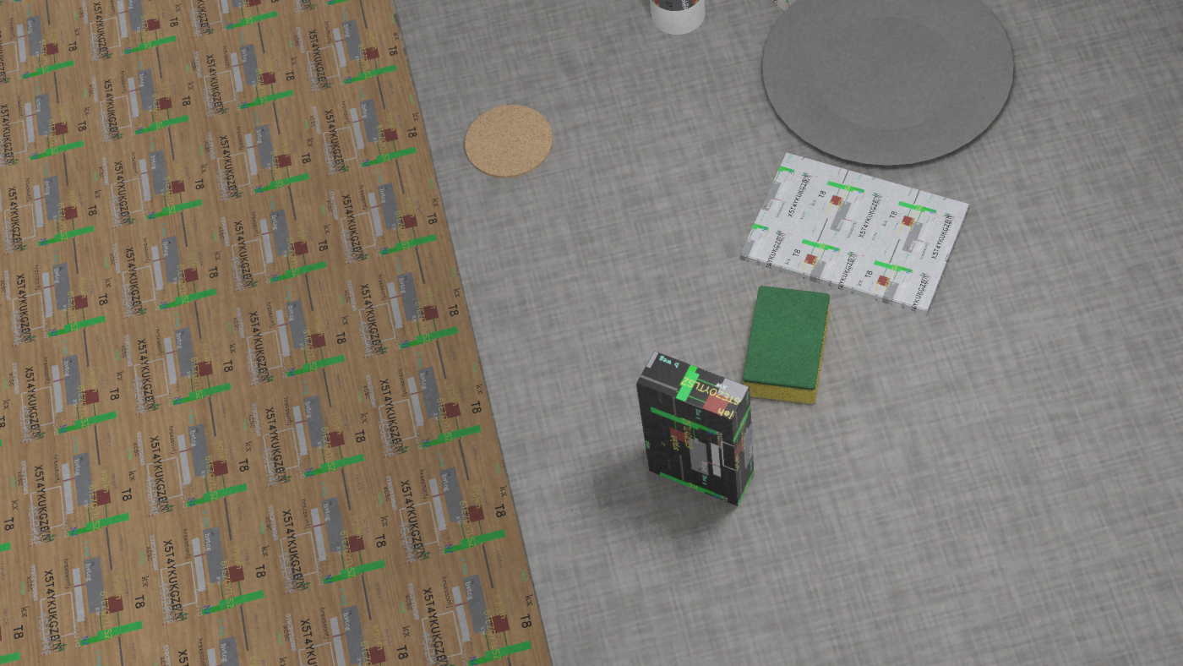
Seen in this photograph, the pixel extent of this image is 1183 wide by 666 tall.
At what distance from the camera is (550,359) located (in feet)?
6.586

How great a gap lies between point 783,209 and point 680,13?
0.880 ft

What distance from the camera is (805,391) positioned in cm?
193.3

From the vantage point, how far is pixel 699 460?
6.094ft

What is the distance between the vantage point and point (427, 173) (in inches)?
121.28

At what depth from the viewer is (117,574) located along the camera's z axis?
2774 millimetres

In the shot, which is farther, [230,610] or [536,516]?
[230,610]

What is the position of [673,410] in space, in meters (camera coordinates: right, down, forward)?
(0.073, 0.069, 1.796)

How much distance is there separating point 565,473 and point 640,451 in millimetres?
75

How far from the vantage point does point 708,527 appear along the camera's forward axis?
6.219 ft

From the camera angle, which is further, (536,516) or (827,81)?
(827,81)

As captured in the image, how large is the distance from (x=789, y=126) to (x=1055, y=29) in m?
0.319

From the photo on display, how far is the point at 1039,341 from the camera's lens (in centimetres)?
196.6

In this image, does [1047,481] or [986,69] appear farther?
[986,69]

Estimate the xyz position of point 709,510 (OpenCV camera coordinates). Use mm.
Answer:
(112, 170, 1905)

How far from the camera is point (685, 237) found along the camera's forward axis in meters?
2.068

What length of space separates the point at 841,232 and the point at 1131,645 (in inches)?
20.06

